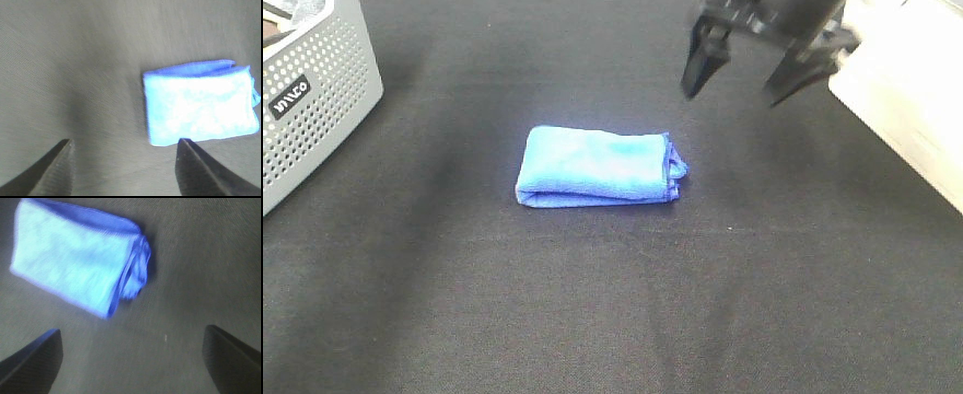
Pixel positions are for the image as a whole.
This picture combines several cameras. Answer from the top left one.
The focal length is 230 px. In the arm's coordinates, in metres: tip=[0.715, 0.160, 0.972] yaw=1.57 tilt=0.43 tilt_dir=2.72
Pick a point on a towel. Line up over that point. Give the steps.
Towel: at (200, 102)
Spot straight below the gripper: (93, 117)
Gap right in the picture: about 0.154 m
Gap up in the picture: about 0.027 m
Picture right, in the arm's axes = (cos(yaw), sin(yaw)) = (cos(1.57), sin(1.57)) = (0.001, 1.000)
Picture up, in the arm's axes = (-sin(yaw), cos(yaw)) = (-1.000, 0.001)
Move = gap right * picture right + gap up * picture up = 0.154 * (0.001, 1.000) + 0.027 * (-1.000, 0.001) = (-0.027, 0.154) m
Target = tip + move = (0.715, 0.160) + (-0.027, 0.154) = (0.688, 0.314) m
Length of the move = sqrt((-0.027)^2 + 0.154^2) = 0.156 m
Lined up before moving (within 0.02 m)? 0.156 >= 0.02, so no
